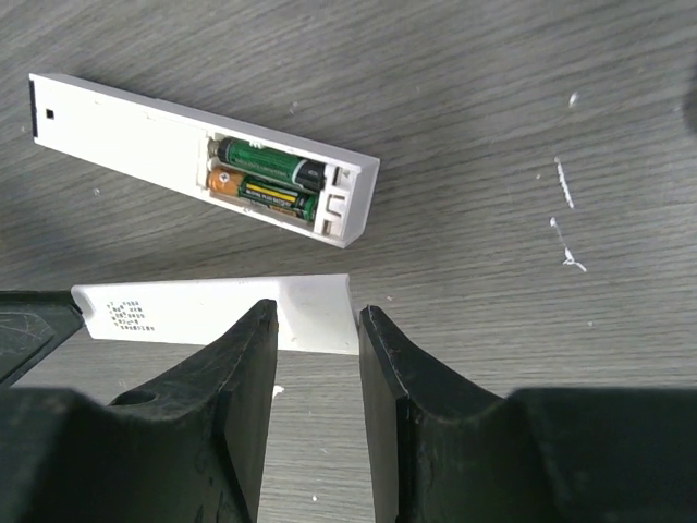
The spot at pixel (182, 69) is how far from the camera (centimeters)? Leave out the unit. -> 18.8
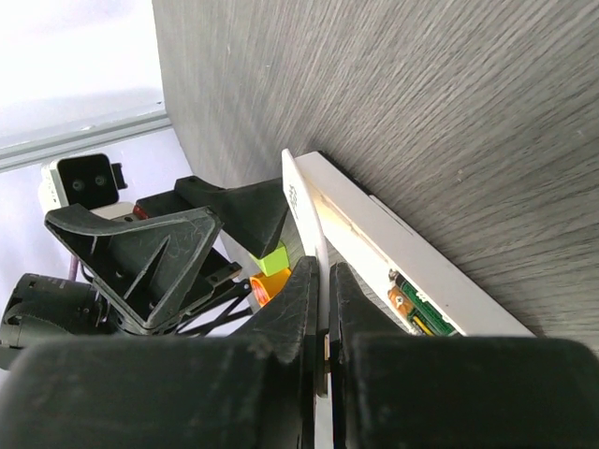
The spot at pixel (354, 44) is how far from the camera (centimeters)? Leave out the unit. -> 17.2
